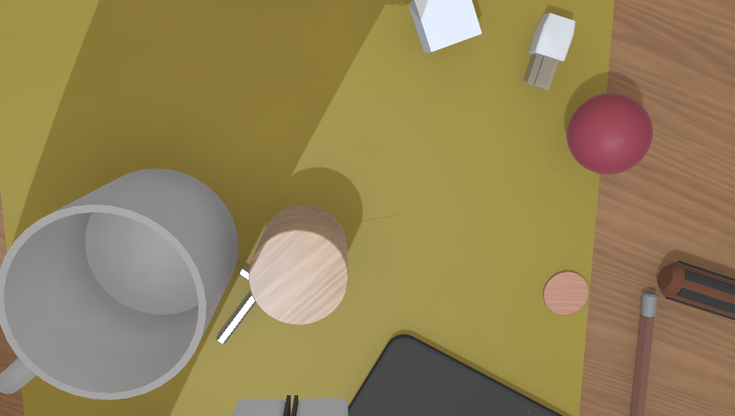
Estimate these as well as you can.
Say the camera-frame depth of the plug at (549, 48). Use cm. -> Approx. 32 cm
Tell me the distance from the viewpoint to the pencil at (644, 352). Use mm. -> Approx. 368 mm
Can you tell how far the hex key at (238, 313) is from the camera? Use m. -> Approx. 0.35 m
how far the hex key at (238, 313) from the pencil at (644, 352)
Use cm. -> Approx. 22 cm
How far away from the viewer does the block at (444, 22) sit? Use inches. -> Approx. 12 in
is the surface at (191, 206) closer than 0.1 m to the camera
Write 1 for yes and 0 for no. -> 0
